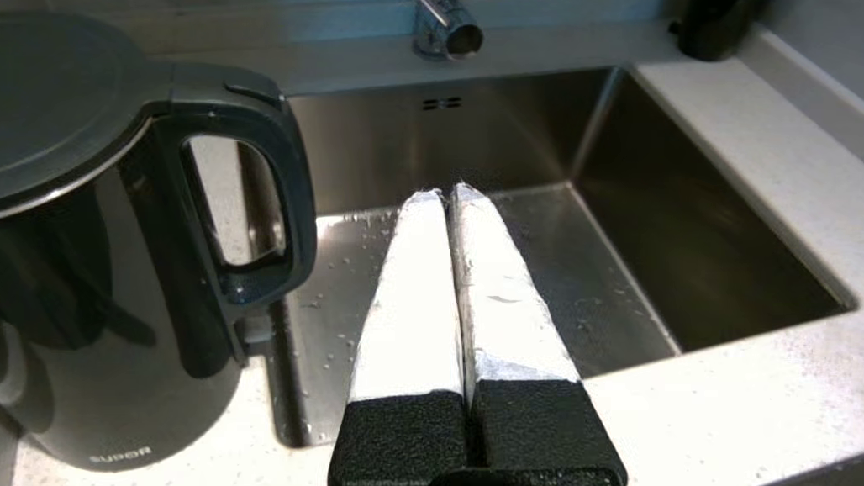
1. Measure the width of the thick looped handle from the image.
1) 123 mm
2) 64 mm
2
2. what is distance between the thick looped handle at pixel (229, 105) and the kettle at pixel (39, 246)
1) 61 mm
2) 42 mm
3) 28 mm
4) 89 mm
4
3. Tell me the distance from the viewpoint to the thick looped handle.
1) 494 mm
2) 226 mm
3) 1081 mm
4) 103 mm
2
